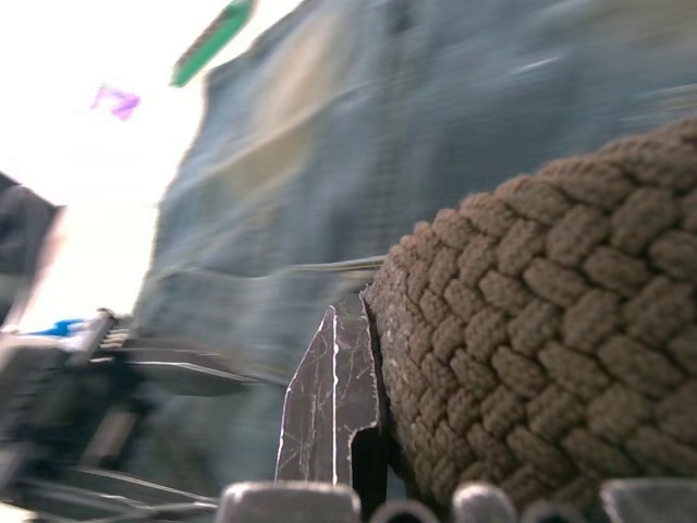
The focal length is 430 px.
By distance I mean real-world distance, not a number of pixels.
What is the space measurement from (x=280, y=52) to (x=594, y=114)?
260mm

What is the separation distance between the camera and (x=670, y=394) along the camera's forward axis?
0.154ft

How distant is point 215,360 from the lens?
168 millimetres

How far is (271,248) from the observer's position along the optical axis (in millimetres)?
214

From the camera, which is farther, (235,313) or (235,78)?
(235,78)

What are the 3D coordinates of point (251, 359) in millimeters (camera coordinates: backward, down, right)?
(-178, 41, -40)

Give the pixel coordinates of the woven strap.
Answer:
[545,350]

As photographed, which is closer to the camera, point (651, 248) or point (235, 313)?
point (651, 248)

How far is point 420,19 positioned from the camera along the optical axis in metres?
0.195

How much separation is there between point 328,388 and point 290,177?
17.8 centimetres

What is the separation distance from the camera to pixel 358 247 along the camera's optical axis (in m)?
0.168

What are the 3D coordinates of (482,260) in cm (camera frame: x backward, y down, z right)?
(-6.0, 0.0, 1.9)

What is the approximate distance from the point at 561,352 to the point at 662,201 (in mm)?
22

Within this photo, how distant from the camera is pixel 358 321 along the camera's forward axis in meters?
0.075

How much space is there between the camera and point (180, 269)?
27.6cm

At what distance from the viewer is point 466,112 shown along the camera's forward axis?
15.4 cm

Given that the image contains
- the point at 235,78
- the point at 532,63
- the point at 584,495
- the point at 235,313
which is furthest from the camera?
the point at 235,78

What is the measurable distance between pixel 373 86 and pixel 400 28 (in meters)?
0.031
